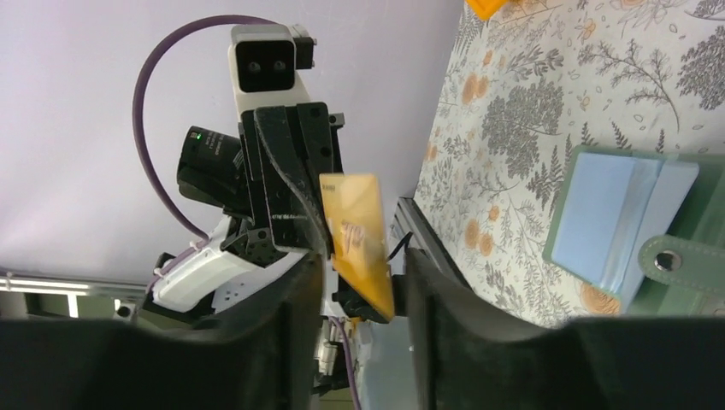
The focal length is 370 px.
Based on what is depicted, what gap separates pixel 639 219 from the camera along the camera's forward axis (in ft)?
0.789

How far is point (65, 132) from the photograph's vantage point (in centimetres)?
68.1

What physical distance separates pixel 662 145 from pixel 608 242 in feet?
0.237

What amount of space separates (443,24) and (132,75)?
0.580 m

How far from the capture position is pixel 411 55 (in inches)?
28.18

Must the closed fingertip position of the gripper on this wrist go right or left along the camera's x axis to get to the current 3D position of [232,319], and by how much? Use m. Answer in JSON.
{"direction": "left", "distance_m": 0.027}

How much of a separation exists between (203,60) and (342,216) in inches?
24.49

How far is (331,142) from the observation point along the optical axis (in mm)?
259

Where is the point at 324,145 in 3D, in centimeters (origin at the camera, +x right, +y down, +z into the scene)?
(-2.9, -4.4, 25.6)

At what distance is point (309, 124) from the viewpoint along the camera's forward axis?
25.9 cm

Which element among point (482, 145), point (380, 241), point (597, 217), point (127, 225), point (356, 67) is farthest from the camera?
point (127, 225)

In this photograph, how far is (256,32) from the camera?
0.252 meters

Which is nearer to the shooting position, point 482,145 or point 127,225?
point 482,145

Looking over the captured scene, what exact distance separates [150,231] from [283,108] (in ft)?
2.247

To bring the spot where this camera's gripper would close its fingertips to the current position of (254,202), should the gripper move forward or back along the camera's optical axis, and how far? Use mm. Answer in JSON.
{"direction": "forward", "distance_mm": 126}

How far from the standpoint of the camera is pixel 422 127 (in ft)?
2.556

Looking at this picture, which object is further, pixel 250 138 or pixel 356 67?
pixel 356 67

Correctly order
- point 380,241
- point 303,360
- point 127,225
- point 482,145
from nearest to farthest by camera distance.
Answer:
point 303,360 < point 380,241 < point 482,145 < point 127,225

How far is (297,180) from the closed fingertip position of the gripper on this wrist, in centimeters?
10.3

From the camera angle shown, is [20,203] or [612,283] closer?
[612,283]

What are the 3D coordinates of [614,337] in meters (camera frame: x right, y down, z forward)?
(0.022, 0.011, 0.033)

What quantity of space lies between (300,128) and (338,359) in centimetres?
140.9

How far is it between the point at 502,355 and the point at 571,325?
0.013 m

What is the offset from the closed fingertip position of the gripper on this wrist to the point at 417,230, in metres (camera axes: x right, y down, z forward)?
(0.095, 0.020, 0.527)

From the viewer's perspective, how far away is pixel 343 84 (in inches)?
28.44

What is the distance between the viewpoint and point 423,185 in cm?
69.0

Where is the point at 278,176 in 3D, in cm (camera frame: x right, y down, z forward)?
(-6.3, -2.4, 26.5)
